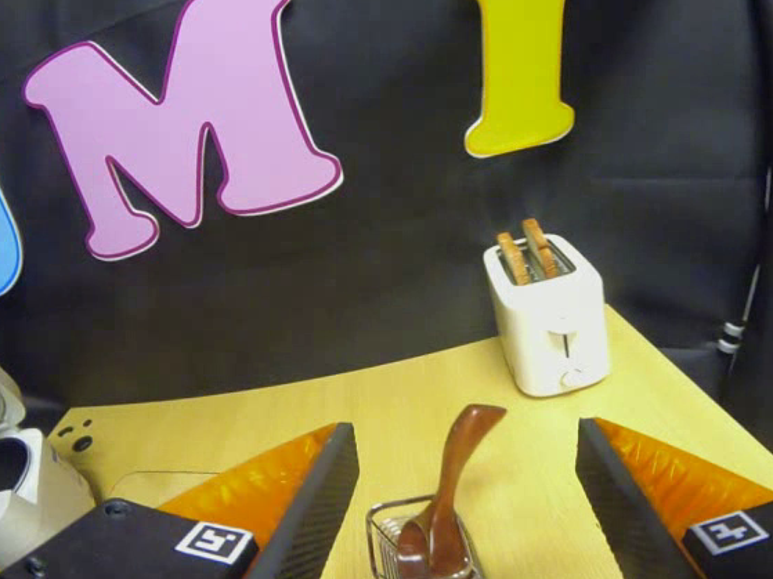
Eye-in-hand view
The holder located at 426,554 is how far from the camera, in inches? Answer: ~10.5 in
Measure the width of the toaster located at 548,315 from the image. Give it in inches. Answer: ~5.0 in
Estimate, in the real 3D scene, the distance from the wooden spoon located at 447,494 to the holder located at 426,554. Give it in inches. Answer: ~2.6 in
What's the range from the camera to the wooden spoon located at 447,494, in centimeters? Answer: ~29.8 cm
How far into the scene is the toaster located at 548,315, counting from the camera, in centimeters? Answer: ~48.0 cm
